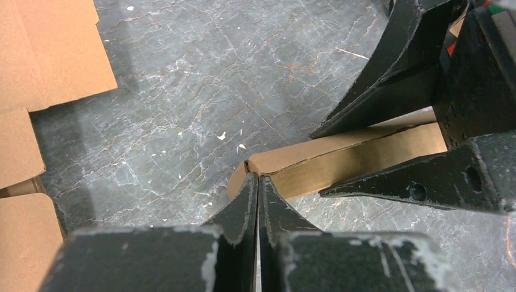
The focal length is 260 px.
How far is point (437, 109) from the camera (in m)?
0.15
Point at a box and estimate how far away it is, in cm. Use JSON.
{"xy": [305, 166], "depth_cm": 15.9}
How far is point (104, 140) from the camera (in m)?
0.27
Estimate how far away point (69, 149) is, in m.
0.26
